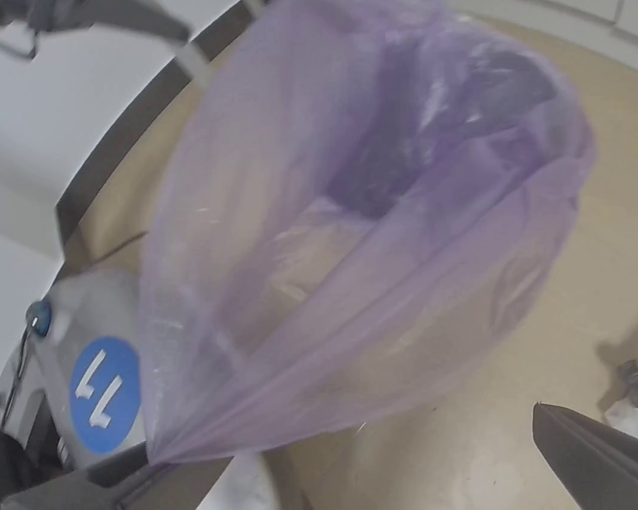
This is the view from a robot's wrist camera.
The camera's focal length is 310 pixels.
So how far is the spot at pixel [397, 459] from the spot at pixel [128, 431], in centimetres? 30.1 centimeters
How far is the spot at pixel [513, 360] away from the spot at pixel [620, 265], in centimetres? 20.0 centimeters
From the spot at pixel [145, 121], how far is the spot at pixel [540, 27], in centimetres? 108.5 centimeters
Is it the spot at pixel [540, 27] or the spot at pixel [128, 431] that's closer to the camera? the spot at pixel [128, 431]
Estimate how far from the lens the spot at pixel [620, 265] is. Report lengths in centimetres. 29.0 centimeters
